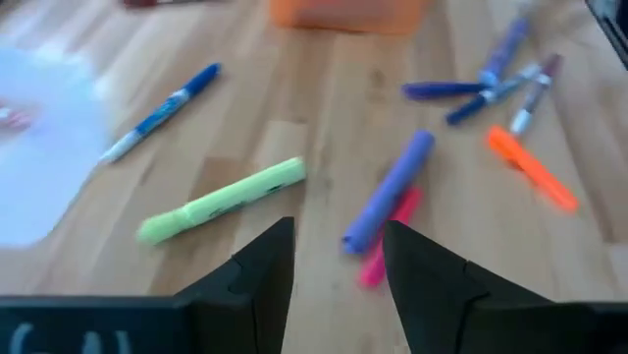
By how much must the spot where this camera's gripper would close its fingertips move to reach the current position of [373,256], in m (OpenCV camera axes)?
(0.028, 0.032, 0.104)

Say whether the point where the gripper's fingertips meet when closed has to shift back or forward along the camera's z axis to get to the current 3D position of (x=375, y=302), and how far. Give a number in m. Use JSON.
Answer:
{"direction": "forward", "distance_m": 0.094}

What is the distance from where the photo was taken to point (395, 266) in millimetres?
93

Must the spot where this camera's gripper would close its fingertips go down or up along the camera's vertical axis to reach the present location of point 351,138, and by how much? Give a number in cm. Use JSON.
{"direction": "up", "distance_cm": 5.6}

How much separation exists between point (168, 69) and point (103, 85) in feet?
0.204

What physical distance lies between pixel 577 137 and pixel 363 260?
23.5 centimetres

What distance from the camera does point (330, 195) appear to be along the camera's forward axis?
24.6 cm

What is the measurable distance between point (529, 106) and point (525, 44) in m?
0.115

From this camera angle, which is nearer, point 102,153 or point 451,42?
point 102,153

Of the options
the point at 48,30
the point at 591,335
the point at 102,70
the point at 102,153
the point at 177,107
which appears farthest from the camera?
the point at 48,30

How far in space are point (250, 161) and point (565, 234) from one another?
0.246 metres

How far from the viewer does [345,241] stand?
0.713ft

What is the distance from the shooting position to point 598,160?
271mm

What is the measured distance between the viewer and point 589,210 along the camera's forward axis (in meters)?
0.244

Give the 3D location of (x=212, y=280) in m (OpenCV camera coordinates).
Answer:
(-0.021, 0.020, 0.063)

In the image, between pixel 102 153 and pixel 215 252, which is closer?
pixel 215 252

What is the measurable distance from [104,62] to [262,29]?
0.170m

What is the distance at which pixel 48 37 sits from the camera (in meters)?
0.346

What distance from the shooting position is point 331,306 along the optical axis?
0.202m

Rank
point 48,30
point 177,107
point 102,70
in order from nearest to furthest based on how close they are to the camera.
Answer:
point 177,107, point 102,70, point 48,30

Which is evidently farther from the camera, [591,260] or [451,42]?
[451,42]

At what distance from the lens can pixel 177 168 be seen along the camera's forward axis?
0.257 meters

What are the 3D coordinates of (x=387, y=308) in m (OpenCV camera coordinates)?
(0.045, 0.081, 0.202)

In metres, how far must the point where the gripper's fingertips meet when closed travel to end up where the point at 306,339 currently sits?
0.113

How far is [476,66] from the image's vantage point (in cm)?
33.7

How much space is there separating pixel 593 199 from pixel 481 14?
0.266 metres

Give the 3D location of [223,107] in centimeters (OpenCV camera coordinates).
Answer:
(-8.6, -6.7, 29.5)
